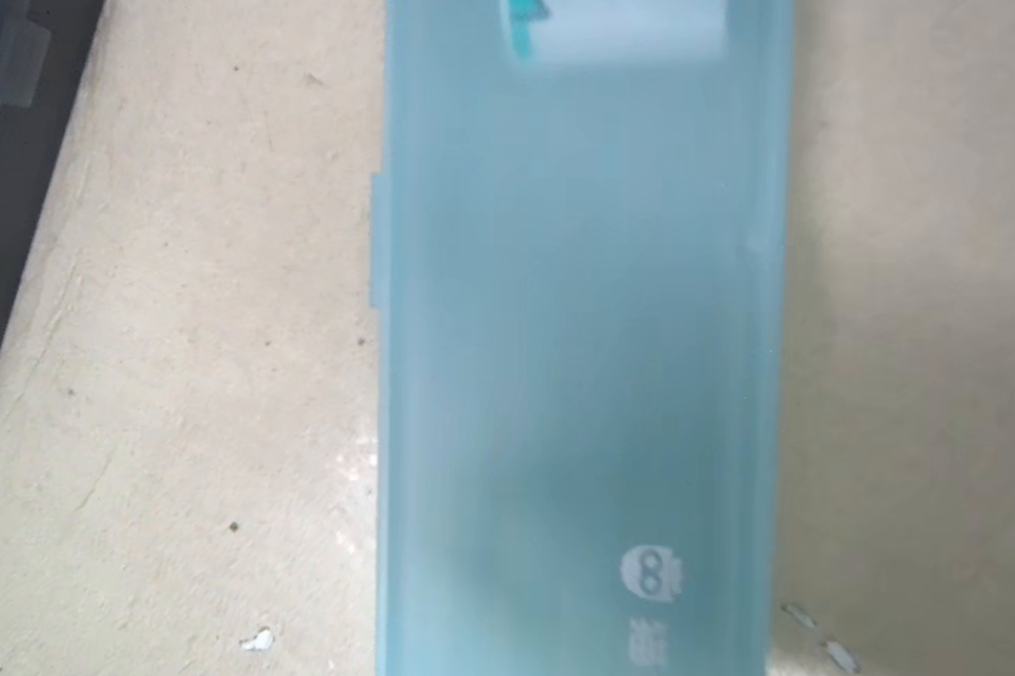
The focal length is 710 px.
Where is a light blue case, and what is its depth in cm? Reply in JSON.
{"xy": [579, 319], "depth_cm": 13.1}
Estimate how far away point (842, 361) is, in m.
0.133
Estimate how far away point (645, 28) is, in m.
0.125
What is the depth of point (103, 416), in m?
0.182
